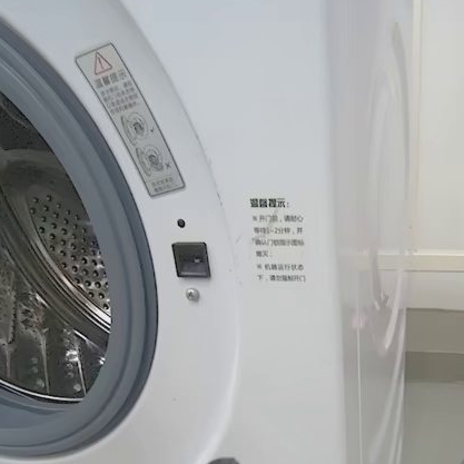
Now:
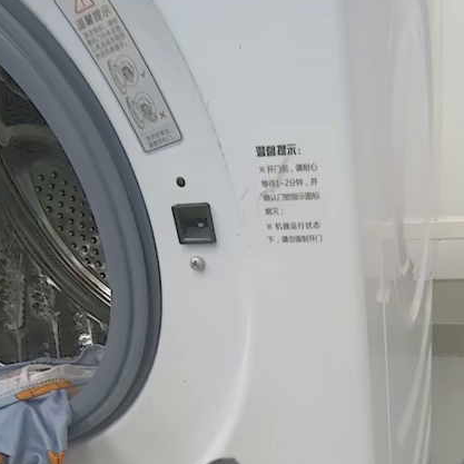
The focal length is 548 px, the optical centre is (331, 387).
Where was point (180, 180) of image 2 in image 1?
[181, 222]
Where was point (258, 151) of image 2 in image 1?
[252, 203]
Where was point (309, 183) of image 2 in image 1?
[296, 231]
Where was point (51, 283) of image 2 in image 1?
[41, 300]
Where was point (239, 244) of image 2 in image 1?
[232, 280]
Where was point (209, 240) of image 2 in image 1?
[204, 275]
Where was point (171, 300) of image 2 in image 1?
[167, 326]
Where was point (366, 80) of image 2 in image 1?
[348, 146]
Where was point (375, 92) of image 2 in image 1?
[355, 154]
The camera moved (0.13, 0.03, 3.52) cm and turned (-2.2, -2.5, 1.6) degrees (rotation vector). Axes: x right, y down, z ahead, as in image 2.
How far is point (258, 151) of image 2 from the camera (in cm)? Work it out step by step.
In image 1: (252, 203)
Lens distortion: small
Without the rotation = (252, 203) rotated by (2.2, 2.5, -1.6) degrees = (270, 182)
Parallax in y = 182 - 151 = 31 px
Pixels from centre = 182 - 387 = -205 px
Depth = (focal length * move down - pixels from centre * move ahead) / parallax = (548 * 0.03 - (-205) * 3.52) / 31 = (16.44 - (-721.6)) / 31 = 738.04 / 31 = 23.8 cm
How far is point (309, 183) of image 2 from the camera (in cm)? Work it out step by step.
In image 1: (296, 231)
Lens distortion: small
Without the rotation = (296, 231) rotated by (2.2, 2.5, -1.6) degrees = (315, 209)
Parallax in y = 209 - 183 = 26 px
Pixels from centre = 209 - 387 = -178 px
Depth = (focal length * move down - pixels from centre * move ahead) / parallax = (548 * 0.03 - (-178) * 3.52) / 26 = (16.44 - (-626.56)) / 26 = 643 / 26 = 24.7 cm
